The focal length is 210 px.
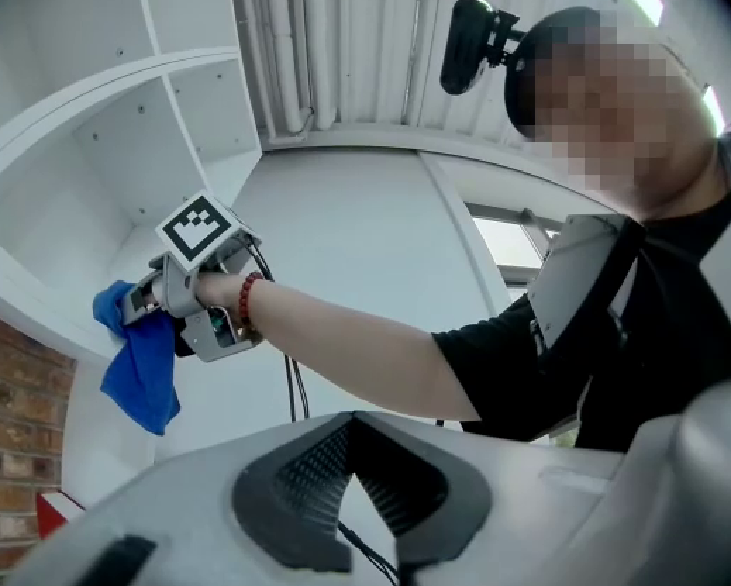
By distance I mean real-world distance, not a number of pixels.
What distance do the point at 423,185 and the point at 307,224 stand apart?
691 mm

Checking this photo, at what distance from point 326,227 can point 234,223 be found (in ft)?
2.34

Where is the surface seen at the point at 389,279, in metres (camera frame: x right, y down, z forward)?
(0.082, -0.046, 0.731)

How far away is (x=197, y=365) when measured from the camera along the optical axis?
500 millimetres

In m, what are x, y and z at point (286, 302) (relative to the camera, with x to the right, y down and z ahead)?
(-0.072, 0.008, 0.187)

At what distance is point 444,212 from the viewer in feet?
3.25

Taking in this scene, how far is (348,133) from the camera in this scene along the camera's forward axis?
1.21m

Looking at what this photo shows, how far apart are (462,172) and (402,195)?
719 millimetres

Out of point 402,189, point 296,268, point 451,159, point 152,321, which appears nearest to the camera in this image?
point 152,321

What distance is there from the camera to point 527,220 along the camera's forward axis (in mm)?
1601

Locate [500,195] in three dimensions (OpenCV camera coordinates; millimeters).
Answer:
(1094, -799, 1532)

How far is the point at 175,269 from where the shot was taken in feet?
0.50

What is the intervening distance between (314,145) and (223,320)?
57.78 inches

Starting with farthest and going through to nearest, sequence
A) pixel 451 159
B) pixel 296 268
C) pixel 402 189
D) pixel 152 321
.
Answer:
pixel 451 159 > pixel 402 189 > pixel 296 268 > pixel 152 321

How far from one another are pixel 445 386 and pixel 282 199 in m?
1.07

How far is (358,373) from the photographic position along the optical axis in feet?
0.59

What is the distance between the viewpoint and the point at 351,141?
1257 mm

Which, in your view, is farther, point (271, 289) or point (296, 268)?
point (296, 268)

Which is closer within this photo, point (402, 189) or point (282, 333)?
point (282, 333)

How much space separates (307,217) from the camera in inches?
34.88

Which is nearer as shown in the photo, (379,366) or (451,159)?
(379,366)

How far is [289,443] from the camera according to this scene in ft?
0.22

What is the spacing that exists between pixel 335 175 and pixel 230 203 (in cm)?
84.7
